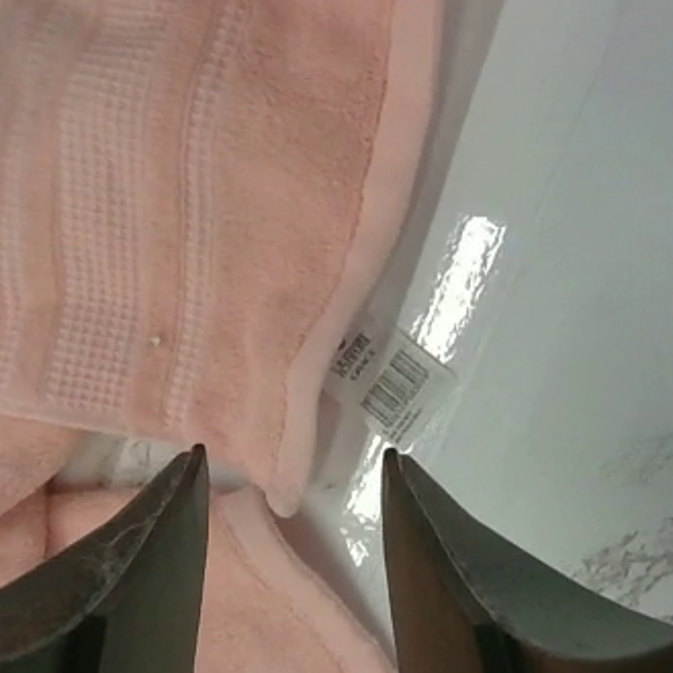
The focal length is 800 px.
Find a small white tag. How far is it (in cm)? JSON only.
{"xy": [381, 375], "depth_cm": 25.0}
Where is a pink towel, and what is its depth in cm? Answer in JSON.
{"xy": [123, 221], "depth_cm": 26.0}
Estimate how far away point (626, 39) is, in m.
0.21
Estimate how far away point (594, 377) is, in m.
0.22
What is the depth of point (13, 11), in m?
0.26
